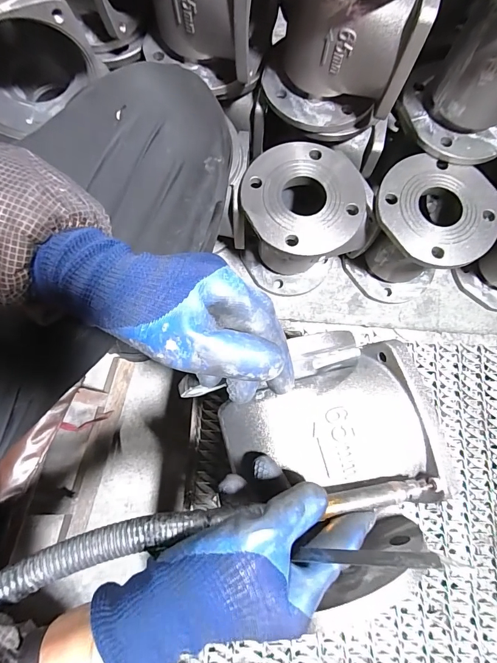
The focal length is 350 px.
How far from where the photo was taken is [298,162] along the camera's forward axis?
513 mm

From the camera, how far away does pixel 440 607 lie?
15.79 inches

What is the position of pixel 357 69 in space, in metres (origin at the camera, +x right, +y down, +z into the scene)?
(0.136, -0.327, 0.432)

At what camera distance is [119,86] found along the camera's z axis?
0.832 feet

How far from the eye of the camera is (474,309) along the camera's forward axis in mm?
672

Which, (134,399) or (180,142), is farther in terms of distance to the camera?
(134,399)

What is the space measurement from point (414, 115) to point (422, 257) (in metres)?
0.215

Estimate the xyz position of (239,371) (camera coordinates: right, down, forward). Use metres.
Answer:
(-0.005, 0.024, 0.209)

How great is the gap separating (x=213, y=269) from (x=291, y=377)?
96mm

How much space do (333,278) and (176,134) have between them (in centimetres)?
48.6

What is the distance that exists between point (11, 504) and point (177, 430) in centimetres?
28.4

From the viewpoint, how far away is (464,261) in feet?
1.594

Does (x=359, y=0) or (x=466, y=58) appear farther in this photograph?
(x=466, y=58)

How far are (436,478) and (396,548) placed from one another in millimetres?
65

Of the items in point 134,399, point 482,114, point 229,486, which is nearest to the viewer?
point 229,486

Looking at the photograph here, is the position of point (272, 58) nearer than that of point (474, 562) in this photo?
No

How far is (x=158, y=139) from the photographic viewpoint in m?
0.253

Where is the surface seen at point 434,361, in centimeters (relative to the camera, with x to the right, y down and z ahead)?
(24.4, 3.9, 45.9)

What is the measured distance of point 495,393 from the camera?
451mm

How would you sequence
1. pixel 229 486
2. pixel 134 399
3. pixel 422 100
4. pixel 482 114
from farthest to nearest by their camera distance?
1. pixel 134 399
2. pixel 422 100
3. pixel 482 114
4. pixel 229 486

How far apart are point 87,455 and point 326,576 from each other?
0.515 m

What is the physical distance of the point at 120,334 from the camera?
20.7cm

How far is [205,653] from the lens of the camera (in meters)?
0.384
